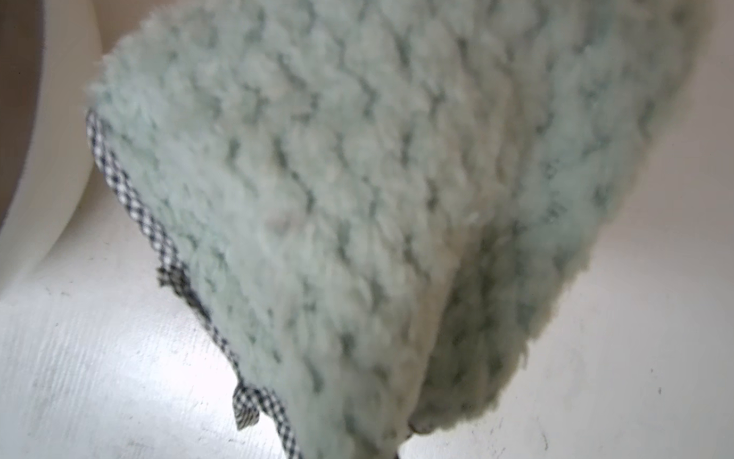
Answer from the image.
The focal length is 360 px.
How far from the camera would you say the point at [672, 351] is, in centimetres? I'd estimate 19.5 cm.
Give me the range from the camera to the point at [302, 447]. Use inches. Close to 2.6 in.
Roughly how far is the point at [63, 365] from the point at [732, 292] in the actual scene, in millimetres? roughly 390 mm
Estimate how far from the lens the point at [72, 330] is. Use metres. Roughly 0.226 m.
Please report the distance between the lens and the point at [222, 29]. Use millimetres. About 56 mm.
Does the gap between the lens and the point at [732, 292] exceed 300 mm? no
